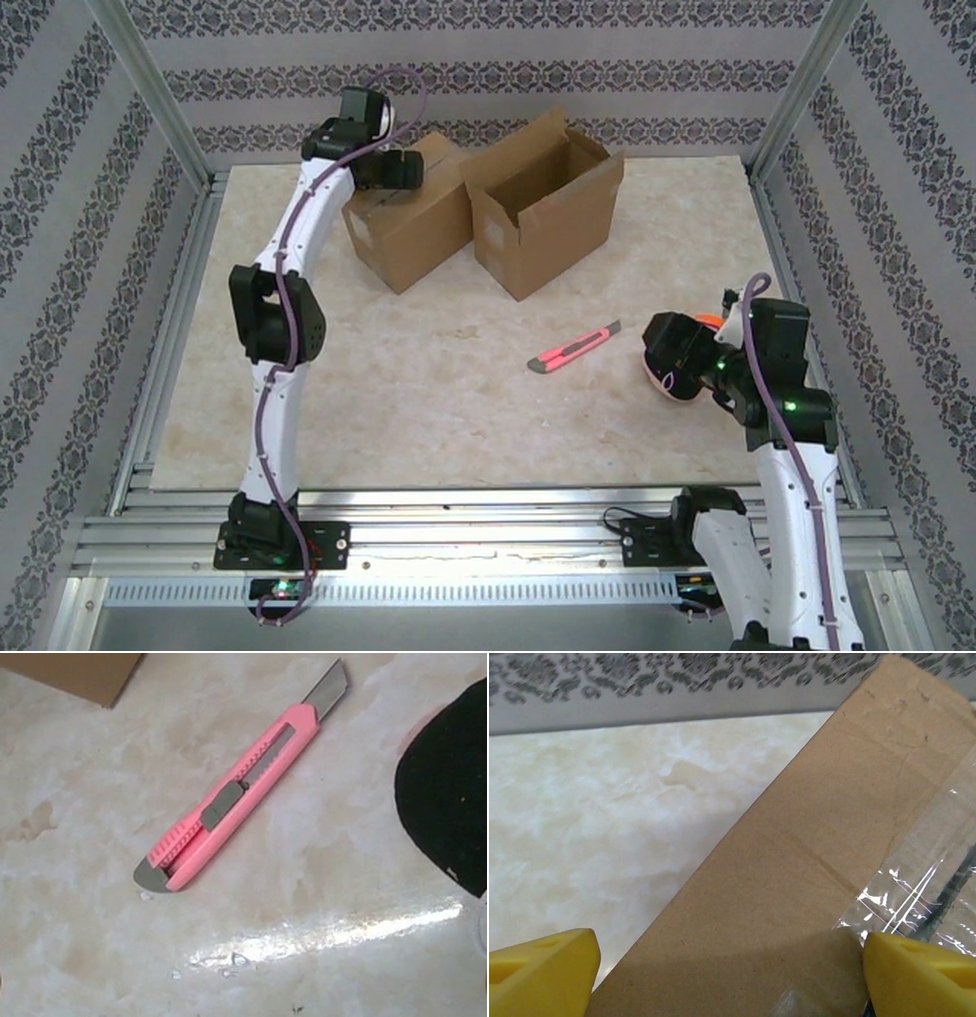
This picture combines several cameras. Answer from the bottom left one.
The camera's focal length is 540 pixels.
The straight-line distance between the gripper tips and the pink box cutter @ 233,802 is 23.0 cm.
